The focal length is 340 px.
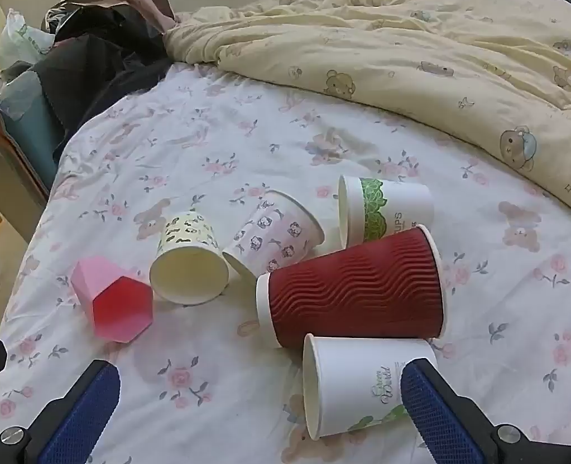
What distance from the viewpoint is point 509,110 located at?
0.34 metres

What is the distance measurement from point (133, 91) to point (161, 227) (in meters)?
0.56

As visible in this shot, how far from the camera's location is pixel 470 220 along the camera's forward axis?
0.31m

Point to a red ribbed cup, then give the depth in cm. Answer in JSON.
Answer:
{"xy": [351, 287], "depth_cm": 22.3}

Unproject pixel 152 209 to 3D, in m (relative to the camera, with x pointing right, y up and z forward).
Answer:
(-0.172, 0.032, 0.425)

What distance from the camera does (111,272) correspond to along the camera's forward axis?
0.28 metres

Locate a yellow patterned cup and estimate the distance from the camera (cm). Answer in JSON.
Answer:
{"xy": [187, 257], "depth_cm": 28.2}

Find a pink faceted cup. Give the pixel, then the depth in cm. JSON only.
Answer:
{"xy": [114, 298], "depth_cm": 26.9}

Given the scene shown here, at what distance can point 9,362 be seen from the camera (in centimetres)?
26.5

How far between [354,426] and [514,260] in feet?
0.70

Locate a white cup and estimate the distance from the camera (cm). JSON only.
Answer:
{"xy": [362, 385], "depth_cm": 17.9}

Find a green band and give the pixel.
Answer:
[372, 208]

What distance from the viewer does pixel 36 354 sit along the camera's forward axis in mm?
278

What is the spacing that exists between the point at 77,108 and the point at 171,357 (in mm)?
686

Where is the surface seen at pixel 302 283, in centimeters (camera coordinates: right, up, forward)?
(1.2, -3.5, 23.5)

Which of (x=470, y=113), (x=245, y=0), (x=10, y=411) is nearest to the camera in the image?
(x=10, y=411)

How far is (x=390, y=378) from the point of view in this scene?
0.18 meters

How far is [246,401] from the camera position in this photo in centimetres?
24.0

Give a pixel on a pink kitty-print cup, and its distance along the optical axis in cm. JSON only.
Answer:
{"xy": [276, 231], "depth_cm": 28.5}

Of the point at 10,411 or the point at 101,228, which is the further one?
the point at 101,228

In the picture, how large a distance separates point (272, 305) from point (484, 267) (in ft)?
0.64

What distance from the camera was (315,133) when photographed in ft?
1.57

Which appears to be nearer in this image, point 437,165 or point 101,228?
point 437,165
